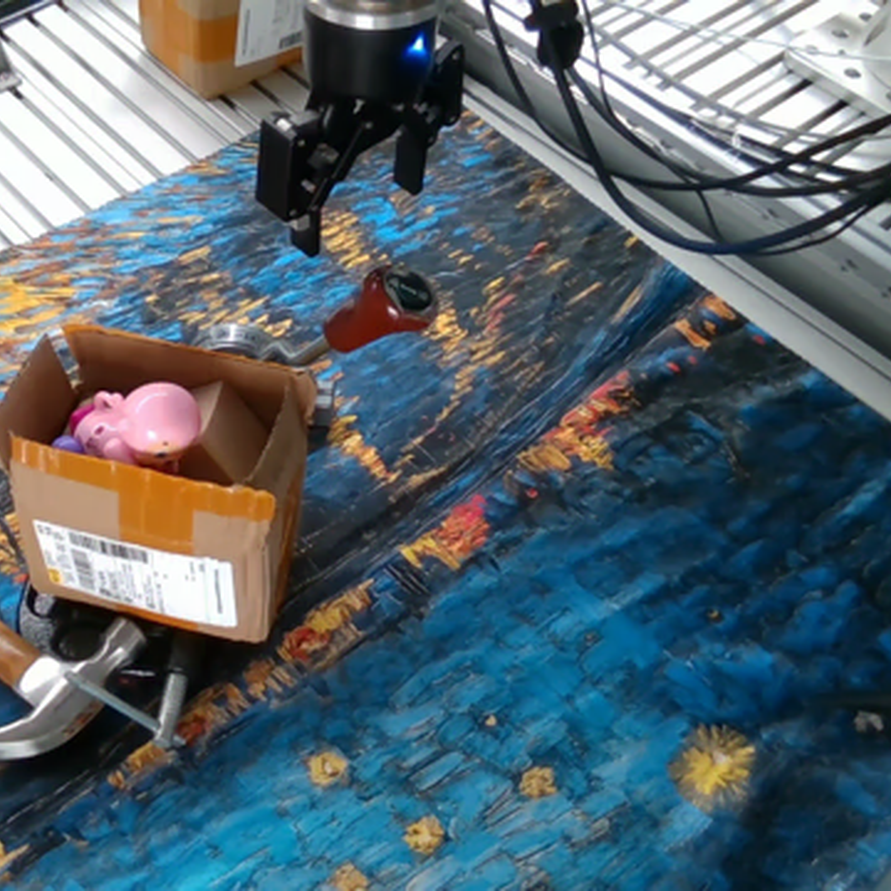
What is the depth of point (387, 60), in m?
0.615
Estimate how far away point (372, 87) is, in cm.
62.7
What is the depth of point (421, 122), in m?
0.700
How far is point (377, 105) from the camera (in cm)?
66.9
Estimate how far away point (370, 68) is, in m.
0.618
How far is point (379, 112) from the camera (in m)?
0.674
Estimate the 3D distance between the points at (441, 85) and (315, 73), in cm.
10.6
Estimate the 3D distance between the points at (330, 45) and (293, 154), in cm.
6.2
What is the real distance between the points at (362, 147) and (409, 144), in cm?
6.3
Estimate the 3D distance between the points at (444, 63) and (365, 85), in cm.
9.1
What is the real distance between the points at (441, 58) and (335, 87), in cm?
9.5
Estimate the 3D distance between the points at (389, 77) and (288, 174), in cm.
7.8
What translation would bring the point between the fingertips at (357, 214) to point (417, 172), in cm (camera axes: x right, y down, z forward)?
3.9, -2.7, 0.0
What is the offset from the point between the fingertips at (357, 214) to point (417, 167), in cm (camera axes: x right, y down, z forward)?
3.8, -3.0, -0.3
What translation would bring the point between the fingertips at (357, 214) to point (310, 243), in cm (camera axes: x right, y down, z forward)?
-3.0, 2.5, -3.2
